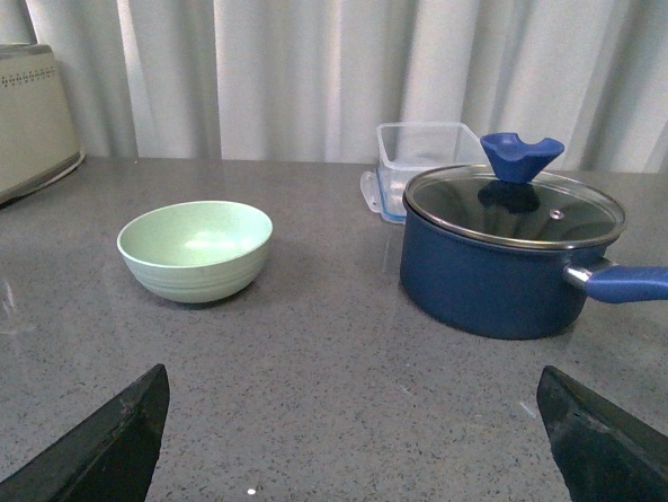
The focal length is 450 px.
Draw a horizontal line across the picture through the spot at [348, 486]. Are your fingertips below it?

no

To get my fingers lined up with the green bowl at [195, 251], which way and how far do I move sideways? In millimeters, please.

left by 122

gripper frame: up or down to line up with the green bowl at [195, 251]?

down

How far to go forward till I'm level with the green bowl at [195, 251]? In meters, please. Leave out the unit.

0.326

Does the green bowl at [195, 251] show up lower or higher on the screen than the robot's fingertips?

higher

